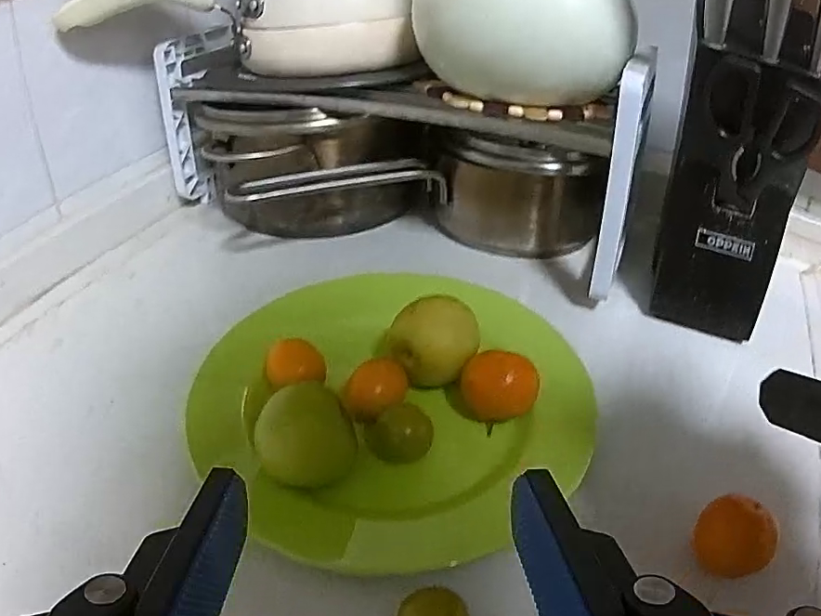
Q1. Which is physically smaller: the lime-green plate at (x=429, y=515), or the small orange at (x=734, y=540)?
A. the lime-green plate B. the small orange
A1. B. the small orange

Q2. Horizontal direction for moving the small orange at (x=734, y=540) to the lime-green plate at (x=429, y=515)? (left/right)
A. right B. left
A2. B. left

